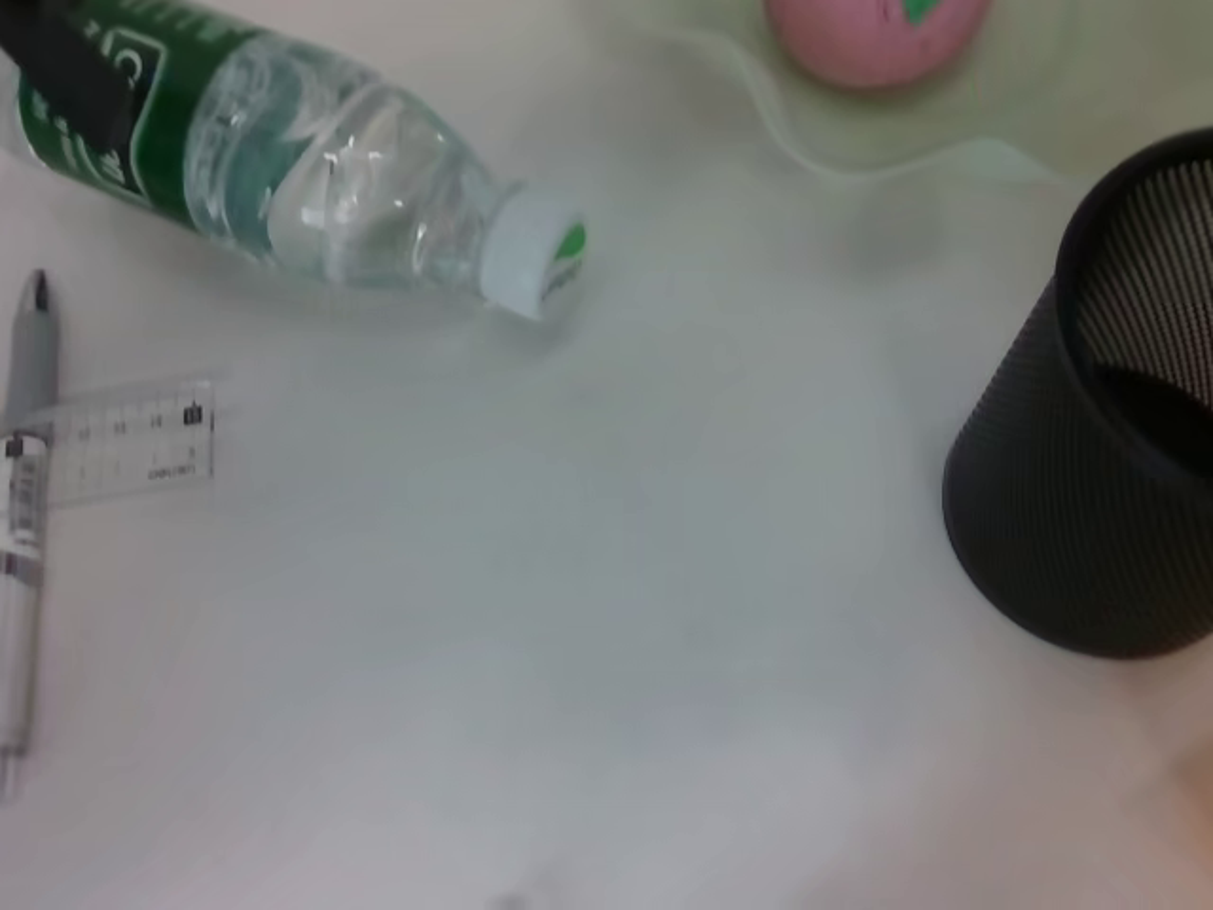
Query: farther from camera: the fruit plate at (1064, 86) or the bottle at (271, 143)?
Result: The fruit plate
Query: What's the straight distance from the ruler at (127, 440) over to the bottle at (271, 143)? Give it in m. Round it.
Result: 0.09 meters
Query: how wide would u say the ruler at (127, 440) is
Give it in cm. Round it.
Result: 4 centimeters
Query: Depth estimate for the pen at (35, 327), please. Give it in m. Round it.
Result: 0.32 meters
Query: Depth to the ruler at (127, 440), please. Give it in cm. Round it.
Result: 32 centimeters
